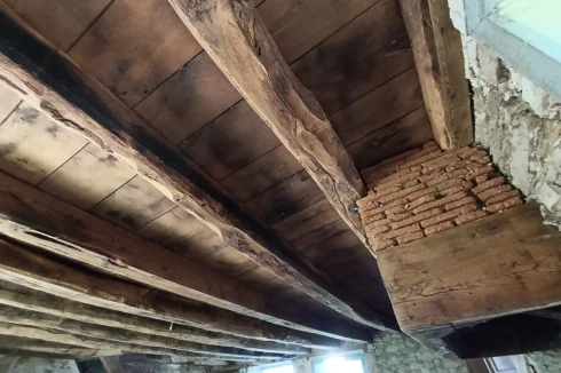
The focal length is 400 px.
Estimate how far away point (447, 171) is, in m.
1.653
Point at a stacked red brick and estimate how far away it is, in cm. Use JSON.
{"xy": [431, 193], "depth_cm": 164.1}
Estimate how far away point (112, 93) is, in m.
1.356
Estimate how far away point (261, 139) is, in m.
1.646
